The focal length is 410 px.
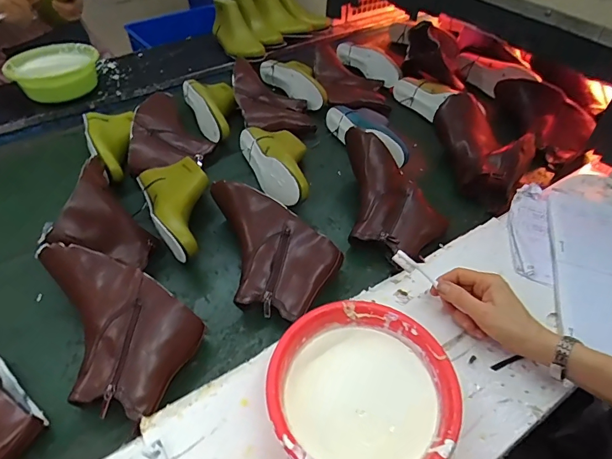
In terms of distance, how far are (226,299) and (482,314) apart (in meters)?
0.350

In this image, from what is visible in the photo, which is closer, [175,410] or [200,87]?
[175,410]

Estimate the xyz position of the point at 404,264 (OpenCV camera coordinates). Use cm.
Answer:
(13.0, 4.6, 54.8)

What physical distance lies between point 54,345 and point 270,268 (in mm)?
310

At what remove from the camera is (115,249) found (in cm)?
60.5

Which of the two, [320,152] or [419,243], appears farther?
[320,152]

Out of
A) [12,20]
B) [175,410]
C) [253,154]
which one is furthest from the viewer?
[12,20]

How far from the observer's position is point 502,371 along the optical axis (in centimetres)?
51.2

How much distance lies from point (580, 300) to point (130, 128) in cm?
81.1

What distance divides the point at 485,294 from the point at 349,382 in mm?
207

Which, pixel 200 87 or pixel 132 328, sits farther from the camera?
pixel 200 87

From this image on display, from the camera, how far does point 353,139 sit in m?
0.742

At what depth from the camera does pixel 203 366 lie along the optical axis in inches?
21.38

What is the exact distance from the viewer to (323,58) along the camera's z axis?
3.481ft

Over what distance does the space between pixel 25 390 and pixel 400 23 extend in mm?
1195

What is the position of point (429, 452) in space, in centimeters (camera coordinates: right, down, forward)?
(11.7, 21.3, 39.5)

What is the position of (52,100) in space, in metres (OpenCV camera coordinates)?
(-0.562, -0.287, 0.919)

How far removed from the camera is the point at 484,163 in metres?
0.728

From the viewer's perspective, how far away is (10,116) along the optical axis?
2.927 feet

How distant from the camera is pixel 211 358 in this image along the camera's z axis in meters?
0.551

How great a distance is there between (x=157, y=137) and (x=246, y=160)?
17.7 centimetres

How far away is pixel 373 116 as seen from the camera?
89.2cm

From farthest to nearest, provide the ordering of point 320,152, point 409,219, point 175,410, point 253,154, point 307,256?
point 320,152
point 253,154
point 409,219
point 307,256
point 175,410
